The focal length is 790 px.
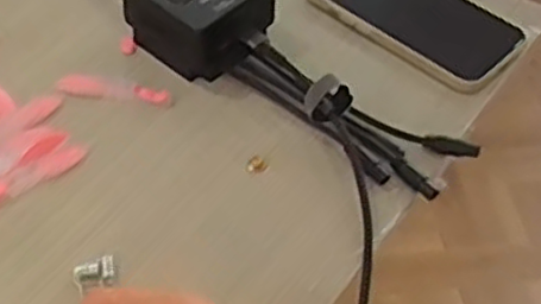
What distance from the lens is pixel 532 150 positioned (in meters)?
1.543

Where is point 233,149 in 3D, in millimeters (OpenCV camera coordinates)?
(-23, -2, 493)

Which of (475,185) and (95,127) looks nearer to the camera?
(95,127)

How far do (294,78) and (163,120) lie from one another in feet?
0.291

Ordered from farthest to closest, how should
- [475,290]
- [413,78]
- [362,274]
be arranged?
[475,290]
[413,78]
[362,274]

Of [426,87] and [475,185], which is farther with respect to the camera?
[475,185]

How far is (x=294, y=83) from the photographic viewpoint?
520 mm

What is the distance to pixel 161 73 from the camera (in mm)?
539

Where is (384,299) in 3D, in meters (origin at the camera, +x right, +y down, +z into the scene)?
(0.182, 0.238, 1.282)

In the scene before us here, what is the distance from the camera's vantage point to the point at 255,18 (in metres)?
0.526

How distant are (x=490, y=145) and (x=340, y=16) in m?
1.032

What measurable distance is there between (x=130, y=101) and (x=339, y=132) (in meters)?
0.134

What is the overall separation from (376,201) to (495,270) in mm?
935

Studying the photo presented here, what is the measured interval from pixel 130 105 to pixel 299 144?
111mm

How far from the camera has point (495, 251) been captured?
1.367 m

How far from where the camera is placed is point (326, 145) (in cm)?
49.9

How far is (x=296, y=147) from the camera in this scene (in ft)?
1.627

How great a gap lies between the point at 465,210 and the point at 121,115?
1012 millimetres

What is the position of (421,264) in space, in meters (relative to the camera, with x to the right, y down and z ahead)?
(0.245, 0.185, 1.319)

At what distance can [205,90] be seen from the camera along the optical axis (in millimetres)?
526

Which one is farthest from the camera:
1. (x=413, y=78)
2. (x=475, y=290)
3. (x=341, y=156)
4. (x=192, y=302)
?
(x=475, y=290)

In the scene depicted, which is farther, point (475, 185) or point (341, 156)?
point (475, 185)

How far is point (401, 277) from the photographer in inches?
51.29
